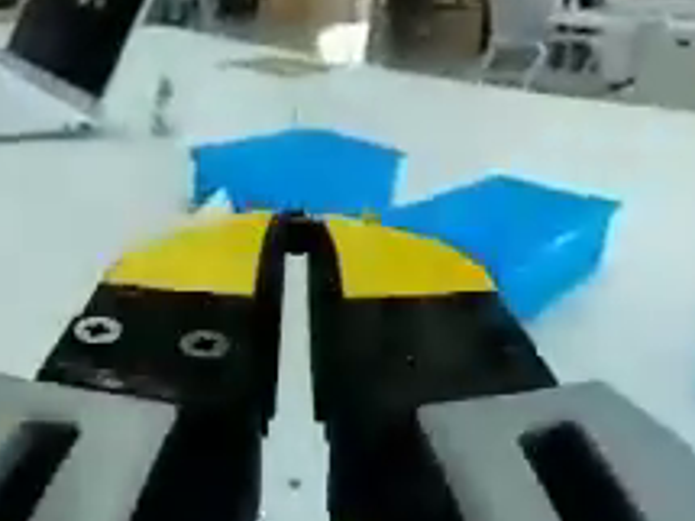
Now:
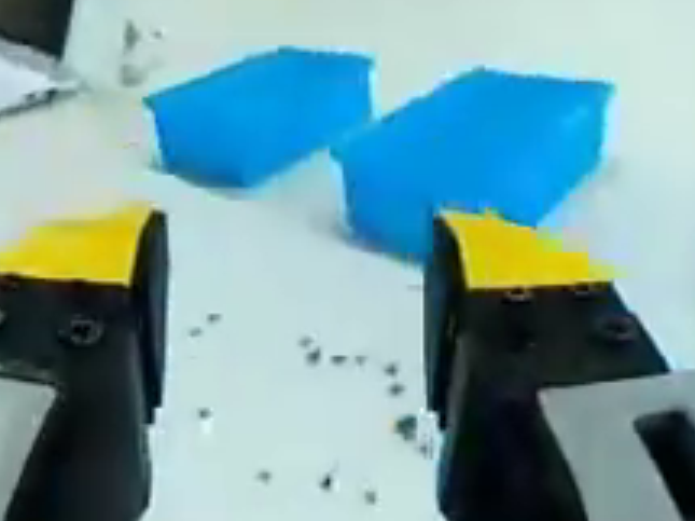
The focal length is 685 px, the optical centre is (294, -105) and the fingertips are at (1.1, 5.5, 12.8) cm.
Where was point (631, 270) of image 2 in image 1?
[616, 357]
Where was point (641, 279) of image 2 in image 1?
[624, 365]
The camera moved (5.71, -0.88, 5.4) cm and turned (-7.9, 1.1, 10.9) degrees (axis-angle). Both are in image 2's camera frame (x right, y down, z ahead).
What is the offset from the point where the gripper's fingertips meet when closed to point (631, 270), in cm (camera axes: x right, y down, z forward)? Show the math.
Same point in image 1: (616, 357)
Lens distortion: too large to triangulate
Estimated depth ~ 27.9 cm
Right of the camera ~ 17.1 cm
Down from the camera ~ 19.1 cm
Offset = (right, down, depth) - fingertips = (17.1, 19.1, 27.9) - (1.1, 5.5, 12.8) = (16.0, 13.6, 15.1) cm
Between the fingers? no
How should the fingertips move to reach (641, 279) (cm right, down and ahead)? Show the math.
Same point in image 1: (624, 365)
Lens distortion: too large to triangulate
Estimated depth ~ 26.8 cm
Right of the camera ~ 17.2 cm
Down from the camera ~ 19.1 cm
Offset = (right, down, depth) - fingertips = (17.2, 19.1, 26.8) - (1.1, 5.5, 12.8) = (16.1, 13.6, 14.0) cm
Between the fingers? no
